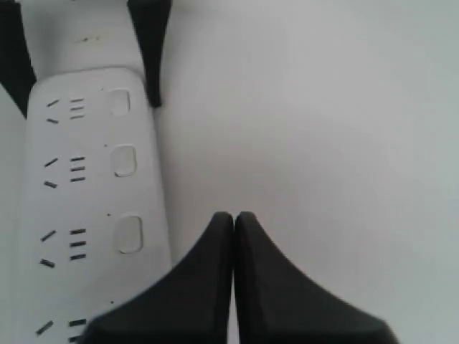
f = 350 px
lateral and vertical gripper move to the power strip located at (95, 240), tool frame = Left: 0.067 m, down: 0.026 m.
